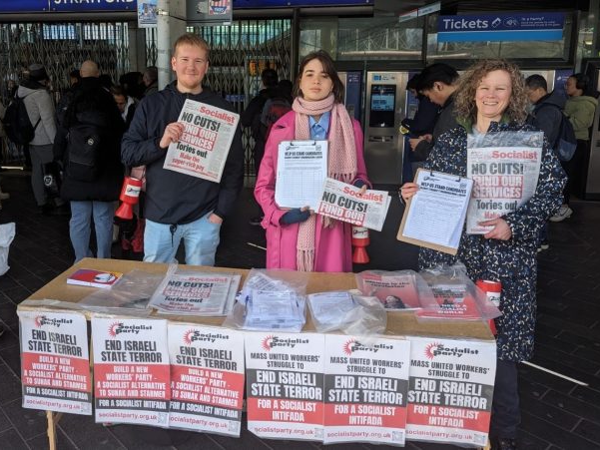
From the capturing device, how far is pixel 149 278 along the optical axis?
7.39 ft

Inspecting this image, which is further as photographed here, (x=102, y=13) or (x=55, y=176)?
(x=102, y=13)

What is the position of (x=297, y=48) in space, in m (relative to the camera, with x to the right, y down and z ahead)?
(-0.05, -2.76, 8.71)

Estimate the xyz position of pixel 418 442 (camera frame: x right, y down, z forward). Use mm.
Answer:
(553, 1014, 2618)

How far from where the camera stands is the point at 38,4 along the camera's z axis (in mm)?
8352

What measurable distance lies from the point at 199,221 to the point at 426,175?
4.00ft

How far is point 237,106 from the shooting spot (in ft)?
31.0

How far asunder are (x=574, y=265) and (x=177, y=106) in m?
4.23

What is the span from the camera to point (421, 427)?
1.85m

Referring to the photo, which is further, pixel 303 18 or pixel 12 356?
pixel 303 18

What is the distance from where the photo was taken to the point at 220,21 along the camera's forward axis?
13.2 feet

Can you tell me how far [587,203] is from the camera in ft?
27.6

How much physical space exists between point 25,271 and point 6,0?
5.63 meters

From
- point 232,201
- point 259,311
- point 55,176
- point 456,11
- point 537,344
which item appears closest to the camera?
point 259,311

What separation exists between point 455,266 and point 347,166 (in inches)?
27.3

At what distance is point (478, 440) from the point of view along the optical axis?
6.01 feet

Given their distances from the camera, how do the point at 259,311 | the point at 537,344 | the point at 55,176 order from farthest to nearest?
the point at 55,176 → the point at 537,344 → the point at 259,311

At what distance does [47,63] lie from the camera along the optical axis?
376 inches

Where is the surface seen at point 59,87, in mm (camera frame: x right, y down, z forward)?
(-4199, -2404, 9651)

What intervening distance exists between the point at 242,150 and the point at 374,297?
137 centimetres

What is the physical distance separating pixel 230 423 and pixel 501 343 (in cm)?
115

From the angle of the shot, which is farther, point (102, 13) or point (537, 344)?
point (102, 13)

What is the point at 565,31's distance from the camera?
836 centimetres
